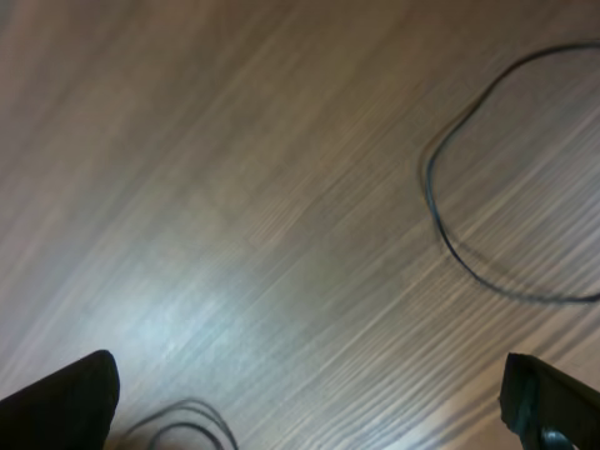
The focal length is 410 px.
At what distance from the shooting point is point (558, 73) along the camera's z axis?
0.327 meters

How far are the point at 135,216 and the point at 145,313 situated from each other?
0.354 ft

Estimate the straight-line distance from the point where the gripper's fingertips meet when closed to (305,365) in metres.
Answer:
0.343

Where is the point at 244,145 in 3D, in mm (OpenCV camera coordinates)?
(-54, -78, 403)

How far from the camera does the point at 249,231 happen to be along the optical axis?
41.4 cm

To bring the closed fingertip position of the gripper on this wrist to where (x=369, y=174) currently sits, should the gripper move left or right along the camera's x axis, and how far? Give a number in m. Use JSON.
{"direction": "right", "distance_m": 0.061}

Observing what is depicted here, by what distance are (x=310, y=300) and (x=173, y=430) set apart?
0.234 metres

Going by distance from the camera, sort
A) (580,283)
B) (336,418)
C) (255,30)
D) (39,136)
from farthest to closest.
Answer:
1. (39,136)
2. (336,418)
3. (255,30)
4. (580,283)

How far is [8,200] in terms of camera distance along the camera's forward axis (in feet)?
1.585

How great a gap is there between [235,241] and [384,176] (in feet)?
0.536

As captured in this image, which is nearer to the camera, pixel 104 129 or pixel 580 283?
pixel 580 283

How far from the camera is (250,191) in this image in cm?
40.8

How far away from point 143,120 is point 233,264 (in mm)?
176

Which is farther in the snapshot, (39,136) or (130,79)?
(39,136)

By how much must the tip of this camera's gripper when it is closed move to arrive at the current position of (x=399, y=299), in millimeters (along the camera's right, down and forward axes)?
(92, 37, 291)

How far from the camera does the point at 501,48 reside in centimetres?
33.5

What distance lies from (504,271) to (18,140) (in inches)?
21.03

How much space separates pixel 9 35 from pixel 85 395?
0.520 metres

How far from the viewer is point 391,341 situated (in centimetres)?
39.3

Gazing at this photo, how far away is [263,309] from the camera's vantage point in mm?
422

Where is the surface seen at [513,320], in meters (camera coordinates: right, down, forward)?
(0.196, 0.088, 0.363)

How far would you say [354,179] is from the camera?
381mm

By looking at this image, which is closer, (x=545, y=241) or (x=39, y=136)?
(x=545, y=241)

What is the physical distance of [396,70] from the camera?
1.176 feet

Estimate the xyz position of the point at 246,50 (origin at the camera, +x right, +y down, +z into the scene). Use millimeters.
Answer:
(-51, -167, 390)

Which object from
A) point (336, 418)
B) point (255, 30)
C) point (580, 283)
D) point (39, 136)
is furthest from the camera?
point (39, 136)

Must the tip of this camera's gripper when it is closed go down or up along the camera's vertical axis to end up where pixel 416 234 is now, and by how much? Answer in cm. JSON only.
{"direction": "up", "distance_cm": 2.6}
